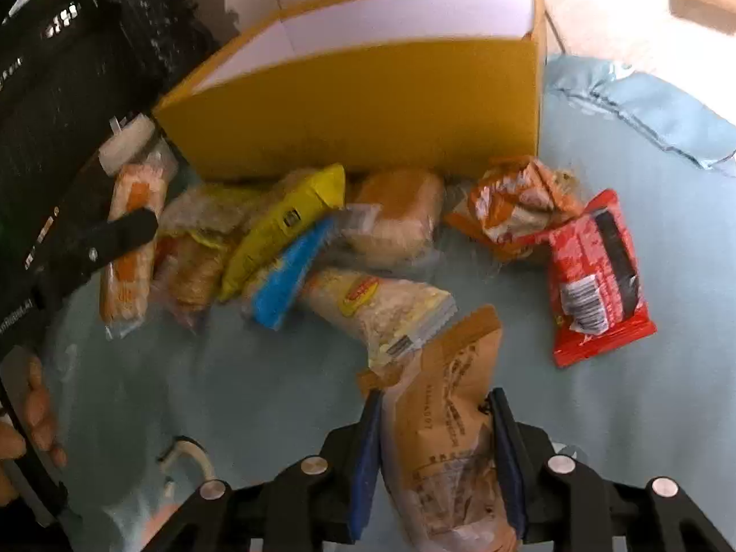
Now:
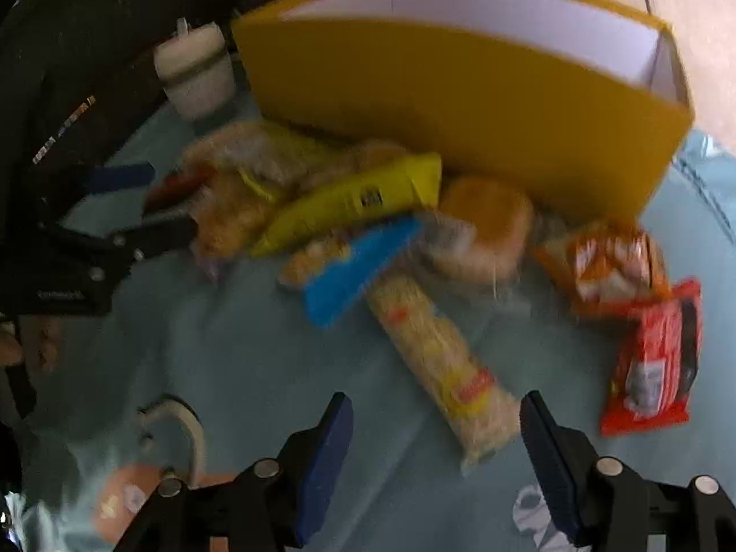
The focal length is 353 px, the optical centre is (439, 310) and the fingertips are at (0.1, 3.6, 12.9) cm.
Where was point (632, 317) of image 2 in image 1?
[540, 242]
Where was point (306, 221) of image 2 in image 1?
[250, 255]
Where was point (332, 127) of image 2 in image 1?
[261, 172]
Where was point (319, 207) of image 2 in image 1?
[256, 240]
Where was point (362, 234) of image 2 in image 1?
[291, 247]
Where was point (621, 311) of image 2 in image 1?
[531, 240]
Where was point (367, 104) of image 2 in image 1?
[278, 144]
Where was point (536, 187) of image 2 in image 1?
[436, 161]
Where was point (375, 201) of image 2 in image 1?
[295, 219]
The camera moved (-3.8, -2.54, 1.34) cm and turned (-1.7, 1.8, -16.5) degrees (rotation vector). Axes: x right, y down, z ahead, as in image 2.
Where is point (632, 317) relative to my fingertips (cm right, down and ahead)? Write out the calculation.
In image 1: (540, 242)
Lens distortion: too large to triangulate
Depth ~ 14.8 cm
Right of the camera ~ 9.1 cm
Down from the camera ~ 0.3 cm
From the fingertips = (right, down, depth) - fingertips = (9.1, 0.3, 14.8) - (0.1, 3.6, 12.9) = (9.0, -3.3, 1.9) cm
Between the fingers? no
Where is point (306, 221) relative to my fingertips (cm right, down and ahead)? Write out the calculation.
In image 1: (250, 255)
Lens distortion: too large to triangulate
Depth ~ 19.1 cm
Right of the camera ~ -7.8 cm
Down from the camera ~ -5.2 cm
From the fingertips = (right, down, depth) - fingertips = (-7.8, -5.2, 19.1) - (0.1, 3.6, 12.9) = (-7.9, -8.8, 6.2) cm
Between the fingers? no
